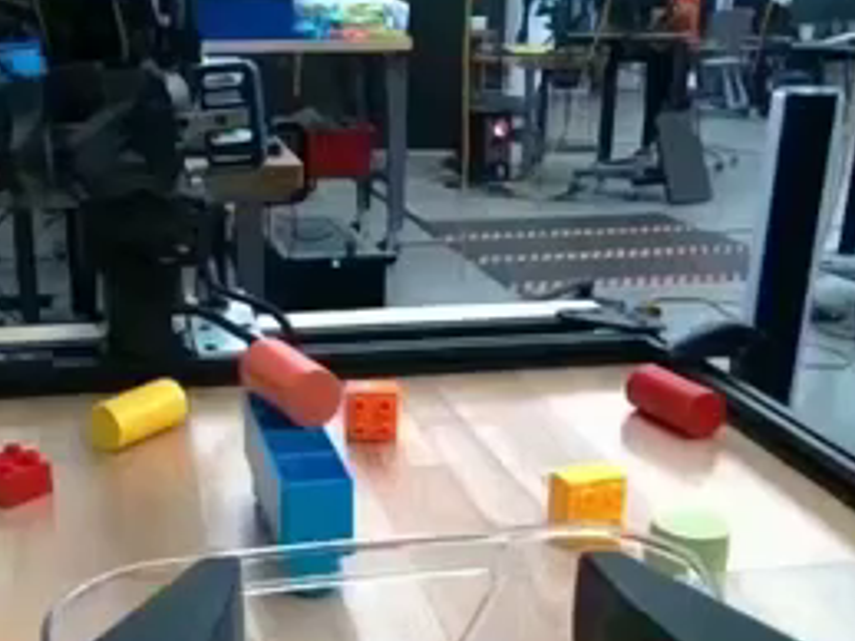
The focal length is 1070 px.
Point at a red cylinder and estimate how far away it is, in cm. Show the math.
Location: (675, 401)
Edge pixels: (628, 378), (720, 424)
Span in pixels = √((720 - 628)² + (424 - 378)²) = 103 px
Actual span ≈ 6.7 cm
Distance = focal length × actual span / span in pixels = 1070 × 6.7 / 103 = 69.6 cm
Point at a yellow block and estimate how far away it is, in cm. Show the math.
Location: (140, 411)
Edge pixels: (91, 434), (182, 395)
Span in pixels = √((182 - 91)² + (434 - 395)²) = 99 px
Actual span ≈ 6.5 cm
Distance = focal length × actual span / span in pixels = 1070 × 6.5 / 99 = 70.3 cm
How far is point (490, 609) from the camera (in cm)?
45.9
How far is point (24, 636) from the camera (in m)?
0.46
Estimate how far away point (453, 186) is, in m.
5.00
